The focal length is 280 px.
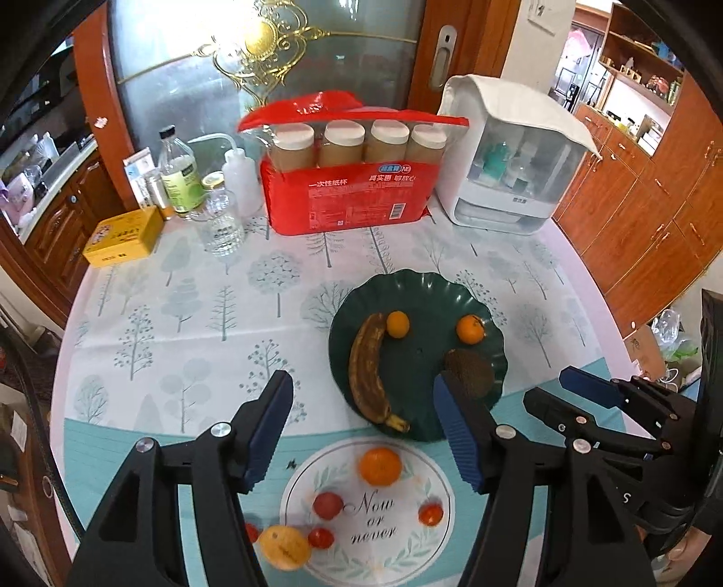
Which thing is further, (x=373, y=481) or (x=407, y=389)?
(x=407, y=389)

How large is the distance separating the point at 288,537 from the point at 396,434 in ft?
0.54

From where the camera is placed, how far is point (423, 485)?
273 millimetres

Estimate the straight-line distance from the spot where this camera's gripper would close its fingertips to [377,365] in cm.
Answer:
18.7

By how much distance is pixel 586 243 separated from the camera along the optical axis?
4.815ft

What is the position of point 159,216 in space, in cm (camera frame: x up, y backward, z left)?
(18.2, -43.6, 40.9)

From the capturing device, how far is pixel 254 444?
0.07 meters

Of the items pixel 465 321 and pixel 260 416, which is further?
pixel 465 321

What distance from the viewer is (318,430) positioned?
0.30 m

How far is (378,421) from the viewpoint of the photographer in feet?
0.91

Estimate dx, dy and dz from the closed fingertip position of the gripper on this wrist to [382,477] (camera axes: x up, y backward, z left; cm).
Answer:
(-14.4, -12.0, -2.4)

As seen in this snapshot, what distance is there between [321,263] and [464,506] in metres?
0.40

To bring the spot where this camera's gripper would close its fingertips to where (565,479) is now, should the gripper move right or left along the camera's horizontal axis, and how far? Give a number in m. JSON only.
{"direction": "right", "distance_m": 0.061}

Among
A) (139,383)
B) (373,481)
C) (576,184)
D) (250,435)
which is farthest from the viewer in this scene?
(576,184)

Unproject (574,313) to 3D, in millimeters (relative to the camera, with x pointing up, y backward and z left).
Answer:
(-15, -430, -424)

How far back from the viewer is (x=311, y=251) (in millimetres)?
443

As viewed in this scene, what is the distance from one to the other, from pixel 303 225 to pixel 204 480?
0.43m

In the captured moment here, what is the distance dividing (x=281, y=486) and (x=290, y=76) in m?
0.65

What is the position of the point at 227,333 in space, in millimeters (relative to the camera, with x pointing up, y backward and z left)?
(-38, -352, 183)

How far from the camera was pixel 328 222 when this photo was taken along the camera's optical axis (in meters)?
0.44

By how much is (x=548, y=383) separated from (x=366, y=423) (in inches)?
11.51

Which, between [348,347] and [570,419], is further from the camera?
[348,347]

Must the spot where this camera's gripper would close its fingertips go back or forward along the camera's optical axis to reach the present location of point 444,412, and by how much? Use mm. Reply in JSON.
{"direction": "back", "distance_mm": 30}

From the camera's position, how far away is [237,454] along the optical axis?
6.9 centimetres

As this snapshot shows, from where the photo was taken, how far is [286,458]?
0.28 m

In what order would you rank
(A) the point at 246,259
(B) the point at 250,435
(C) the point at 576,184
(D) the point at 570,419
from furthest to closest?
(C) the point at 576,184 → (A) the point at 246,259 → (D) the point at 570,419 → (B) the point at 250,435

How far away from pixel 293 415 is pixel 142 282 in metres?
0.36
